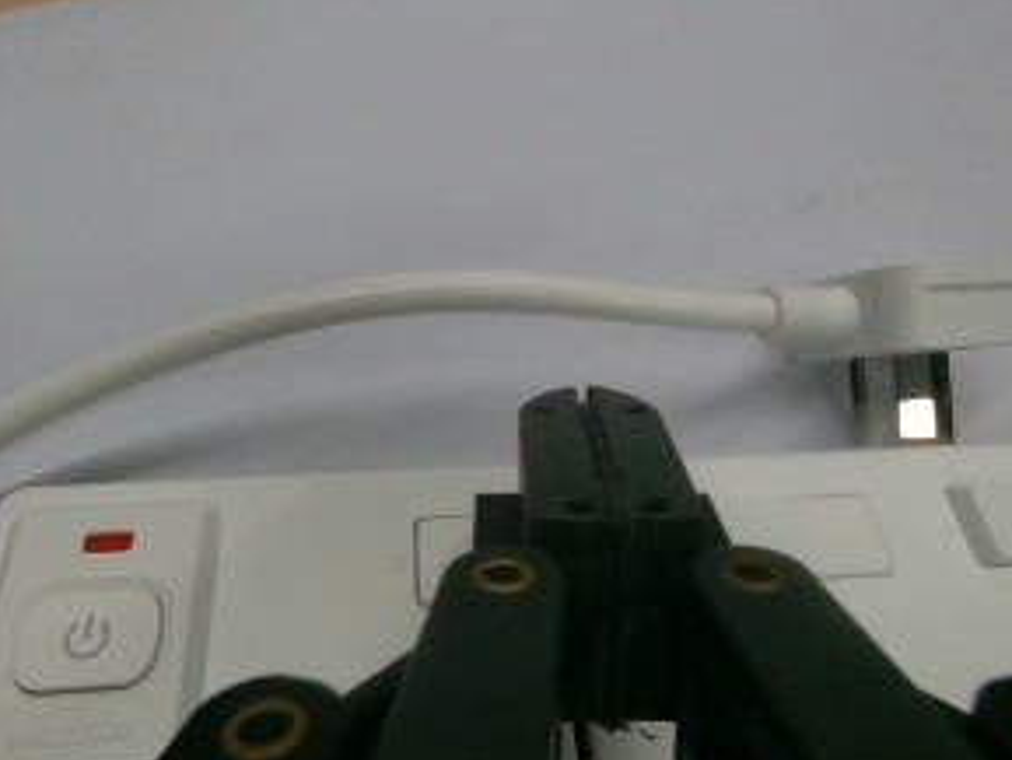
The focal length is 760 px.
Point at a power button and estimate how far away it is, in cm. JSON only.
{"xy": [92, 628], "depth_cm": 10.1}
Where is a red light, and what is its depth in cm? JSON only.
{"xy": [103, 541], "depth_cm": 10.8}
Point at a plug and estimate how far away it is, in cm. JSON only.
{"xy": [933, 309], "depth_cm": 13.7}
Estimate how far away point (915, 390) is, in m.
0.153
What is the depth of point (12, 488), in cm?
14.0
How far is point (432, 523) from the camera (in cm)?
11.5
